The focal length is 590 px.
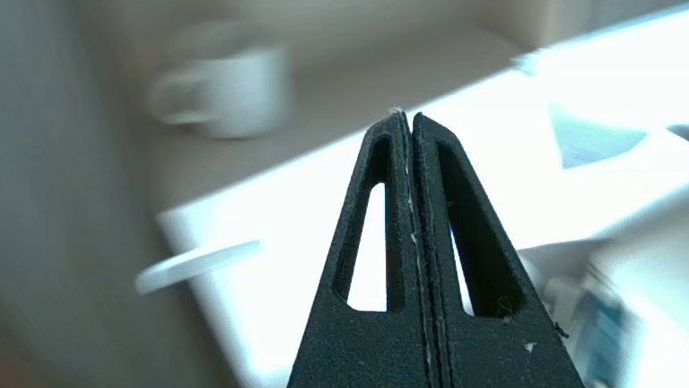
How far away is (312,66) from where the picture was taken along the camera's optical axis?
646mm

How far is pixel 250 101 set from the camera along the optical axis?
1.916ft

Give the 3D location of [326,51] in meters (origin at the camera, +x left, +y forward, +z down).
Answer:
(0.020, 0.665, -0.166)

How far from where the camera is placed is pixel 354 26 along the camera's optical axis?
70.3 centimetres

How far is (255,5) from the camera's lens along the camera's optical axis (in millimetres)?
624

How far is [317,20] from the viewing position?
682mm

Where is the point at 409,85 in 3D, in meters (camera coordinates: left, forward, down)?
(-0.070, 0.613, -0.116)

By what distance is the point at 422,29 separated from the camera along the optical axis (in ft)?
2.25

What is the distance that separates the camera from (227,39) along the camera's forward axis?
0.55 metres

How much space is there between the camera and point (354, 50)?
66.4 centimetres

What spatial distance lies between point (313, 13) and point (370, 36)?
0.235ft

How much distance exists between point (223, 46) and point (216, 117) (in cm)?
6.8

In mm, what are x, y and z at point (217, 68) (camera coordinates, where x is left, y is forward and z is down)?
(118, 545, -119)

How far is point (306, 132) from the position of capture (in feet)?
1.86
